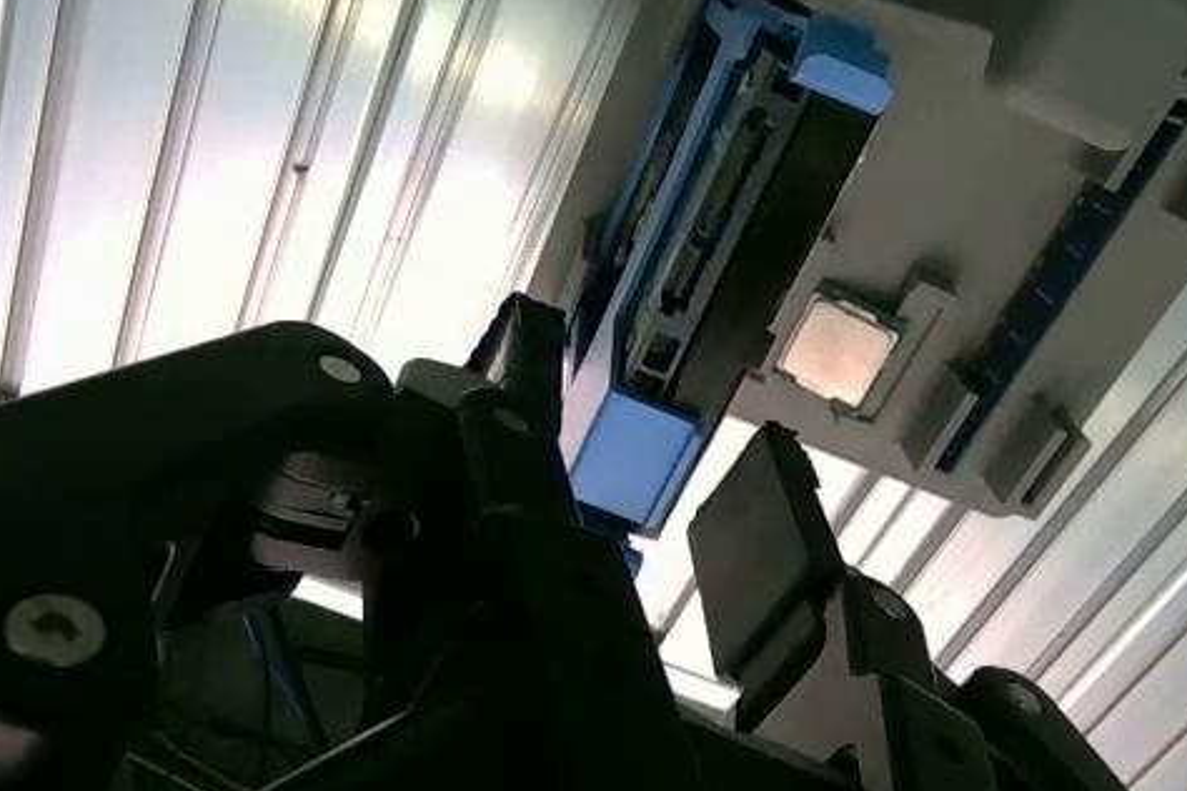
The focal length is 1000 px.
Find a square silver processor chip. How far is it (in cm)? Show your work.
Position in the image: (845, 351)
Edges: (816, 391), (860, 310)
Size in the image = √((860 - 816)² + (391 - 310)²) = 92 px
Real size ≈ 3.2 cm
Distance from the camera = focal length × real size / size in the image = 1000 × 3.2 / 92 = 34.8 cm
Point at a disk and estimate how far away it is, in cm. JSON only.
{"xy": [697, 259], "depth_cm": 18.8}
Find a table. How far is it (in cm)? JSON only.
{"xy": [161, 103], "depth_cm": 32.9}
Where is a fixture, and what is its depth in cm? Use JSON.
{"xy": [1083, 31], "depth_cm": 17.5}
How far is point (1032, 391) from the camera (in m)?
0.360
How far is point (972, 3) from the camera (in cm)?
21.0
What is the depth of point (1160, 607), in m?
0.415
